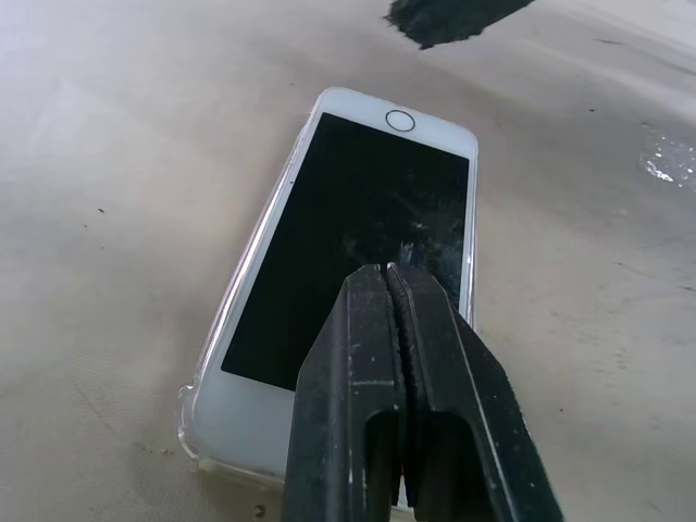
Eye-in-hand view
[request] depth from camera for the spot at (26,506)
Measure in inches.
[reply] 2.8 in.
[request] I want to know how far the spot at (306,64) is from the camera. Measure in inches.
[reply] 6.1 in.
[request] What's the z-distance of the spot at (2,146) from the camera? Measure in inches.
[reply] 4.3 in.
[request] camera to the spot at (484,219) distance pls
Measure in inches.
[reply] 5.2 in.
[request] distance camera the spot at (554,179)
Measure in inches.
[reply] 5.9 in.
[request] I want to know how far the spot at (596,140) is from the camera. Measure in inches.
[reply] 6.8 in.
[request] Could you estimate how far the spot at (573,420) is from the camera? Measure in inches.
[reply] 3.9 in.
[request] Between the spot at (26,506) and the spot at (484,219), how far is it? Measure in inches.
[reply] 4.9 in.
